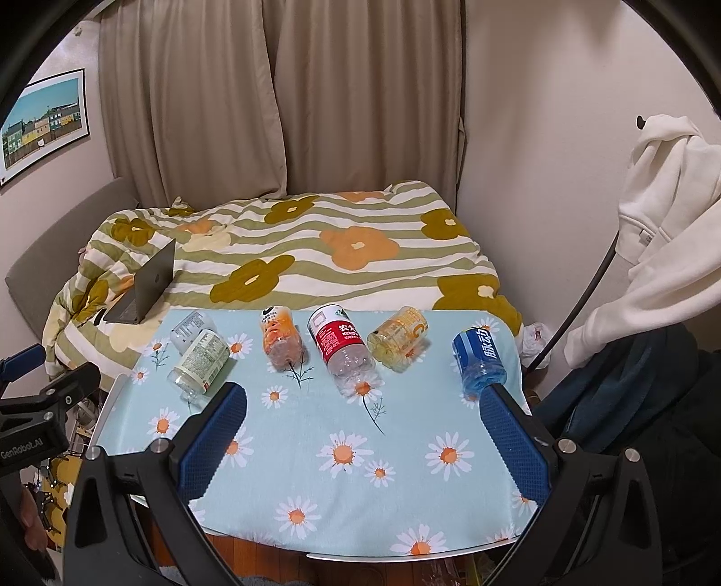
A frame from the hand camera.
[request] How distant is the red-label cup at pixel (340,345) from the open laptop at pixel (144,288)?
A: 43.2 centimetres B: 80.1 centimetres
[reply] B
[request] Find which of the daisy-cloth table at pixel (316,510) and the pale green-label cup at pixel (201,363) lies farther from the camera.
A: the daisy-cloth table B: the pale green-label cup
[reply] B
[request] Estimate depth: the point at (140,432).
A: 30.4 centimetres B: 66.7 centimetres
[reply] A
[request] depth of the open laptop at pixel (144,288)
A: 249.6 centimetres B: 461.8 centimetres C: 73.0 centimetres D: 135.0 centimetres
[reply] C
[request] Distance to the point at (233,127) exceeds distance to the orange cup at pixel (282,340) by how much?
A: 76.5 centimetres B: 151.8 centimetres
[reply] A
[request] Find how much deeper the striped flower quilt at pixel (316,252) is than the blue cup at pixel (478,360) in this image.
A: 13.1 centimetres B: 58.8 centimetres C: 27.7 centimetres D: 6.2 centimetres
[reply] B
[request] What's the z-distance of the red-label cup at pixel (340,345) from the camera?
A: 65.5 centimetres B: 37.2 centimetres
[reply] B
